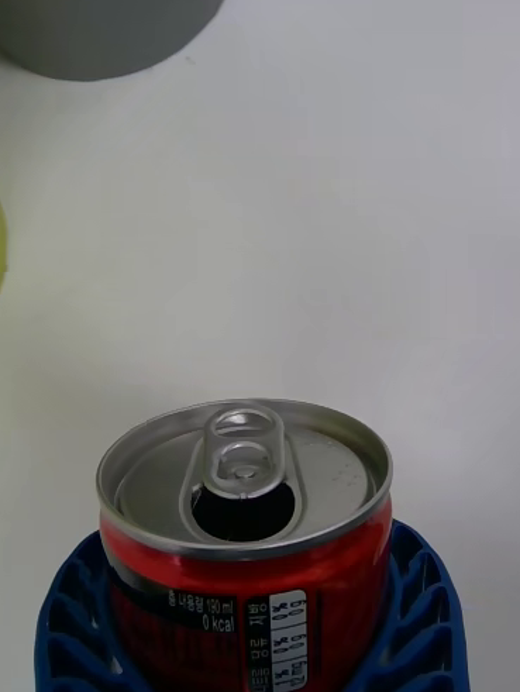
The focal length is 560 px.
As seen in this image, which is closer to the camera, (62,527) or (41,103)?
(62,527)

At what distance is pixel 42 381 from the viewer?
0.277 m

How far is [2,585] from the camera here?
26.1 cm

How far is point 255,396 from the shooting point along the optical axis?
10.67 inches

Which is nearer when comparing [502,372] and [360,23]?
[502,372]

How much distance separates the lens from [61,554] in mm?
262

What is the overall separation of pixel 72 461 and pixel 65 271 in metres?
0.097

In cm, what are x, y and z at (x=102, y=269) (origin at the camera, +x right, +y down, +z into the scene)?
(-8.2, -3.9, 28.6)

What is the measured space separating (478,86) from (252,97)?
122 millimetres

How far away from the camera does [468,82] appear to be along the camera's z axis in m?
0.297

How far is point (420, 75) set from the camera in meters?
0.300

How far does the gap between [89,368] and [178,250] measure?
7.5cm

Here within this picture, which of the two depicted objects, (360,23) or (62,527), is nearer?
(62,527)

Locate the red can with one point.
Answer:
(250,551)

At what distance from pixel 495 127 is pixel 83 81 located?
0.738ft

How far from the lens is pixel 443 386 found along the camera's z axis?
0.873ft

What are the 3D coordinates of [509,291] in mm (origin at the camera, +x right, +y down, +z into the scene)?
(123, -27, 272)

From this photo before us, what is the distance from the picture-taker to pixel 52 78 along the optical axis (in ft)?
1.009
